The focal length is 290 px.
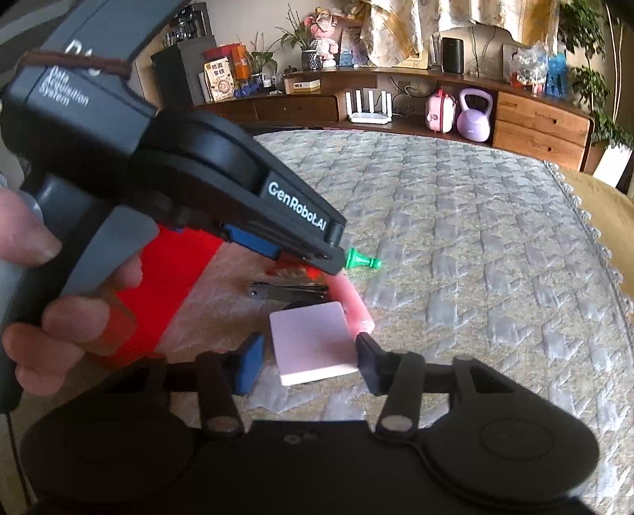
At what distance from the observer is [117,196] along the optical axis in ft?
0.274

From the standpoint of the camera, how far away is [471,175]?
1.002 ft

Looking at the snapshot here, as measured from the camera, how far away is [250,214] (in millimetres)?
86

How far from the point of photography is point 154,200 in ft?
0.295

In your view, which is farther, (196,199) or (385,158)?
(385,158)

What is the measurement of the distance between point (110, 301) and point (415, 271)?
19.1cm

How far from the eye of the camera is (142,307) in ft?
0.563

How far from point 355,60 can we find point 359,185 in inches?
63.96

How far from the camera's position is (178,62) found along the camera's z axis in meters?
1.638

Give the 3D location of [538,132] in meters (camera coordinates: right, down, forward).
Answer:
(1.059, -0.640, 0.957)

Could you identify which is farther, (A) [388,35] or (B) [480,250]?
(A) [388,35]

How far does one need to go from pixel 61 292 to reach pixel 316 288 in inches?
5.78

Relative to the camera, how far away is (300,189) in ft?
0.295

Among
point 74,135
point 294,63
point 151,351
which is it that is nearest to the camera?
point 74,135

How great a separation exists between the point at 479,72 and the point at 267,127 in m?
1.489

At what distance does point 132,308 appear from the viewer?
0.531ft

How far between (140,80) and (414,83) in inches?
91.23

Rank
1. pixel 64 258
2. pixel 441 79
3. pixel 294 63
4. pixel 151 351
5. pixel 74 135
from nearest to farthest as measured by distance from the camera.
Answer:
1. pixel 74 135
2. pixel 64 258
3. pixel 151 351
4. pixel 441 79
5. pixel 294 63

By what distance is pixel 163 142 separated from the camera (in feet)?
0.221

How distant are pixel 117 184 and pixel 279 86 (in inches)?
73.91

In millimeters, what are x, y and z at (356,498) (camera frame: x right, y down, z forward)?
(7, 37, 37)

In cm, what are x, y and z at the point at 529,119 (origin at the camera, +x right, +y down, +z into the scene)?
(100.5, -69.2, 94.5)

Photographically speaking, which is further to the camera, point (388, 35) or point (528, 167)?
point (388, 35)
